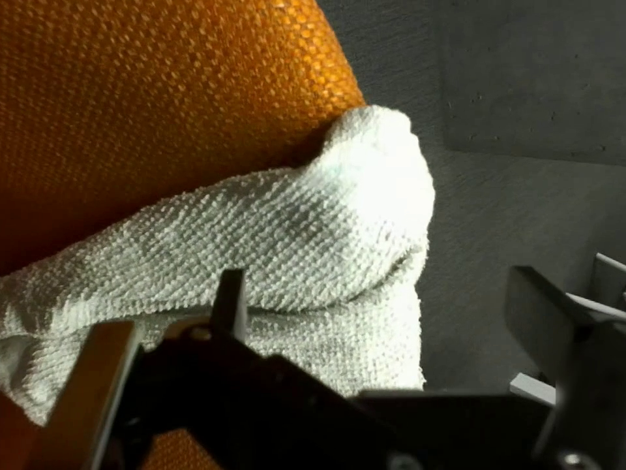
Q: depth of the spot at pixel x=482, y=263
Report lengths in centimetres. Reply in plain English.
A: That's 205 cm.
Q: Tell me the distance between the spot at pixel x=160, y=165 and the spot at pixel x=202, y=149. Report lengths in centimetres. Reply in plain English.
A: roughly 3 cm
Q: What is the distance between the camera and the spot at pixel x=143, y=53 (centimetres)? Reply in plain English.
A: I'd say 19 cm.
Q: Give me the direct distance from the spot at pixel x=536, y=61 to the spot at pixel x=613, y=194. Report lengths in centimetres. Reply in plain English.
A: 189 cm
Q: How far away from the viewer does the spot at pixel x=499, y=259 sit (centimetres)? Reply in plain English.
A: Looks like 214 cm.
Q: How far apart, point to point, are the spot at pixel x=482, y=263 and the spot at pixel x=499, y=259 (centimetres)? Reply in plain English.
A: My estimate is 13 cm.
Q: The spot at pixel x=613, y=194 is how far from the camera (centimetres)? Reply in plain English.
A: The depth is 284 cm.
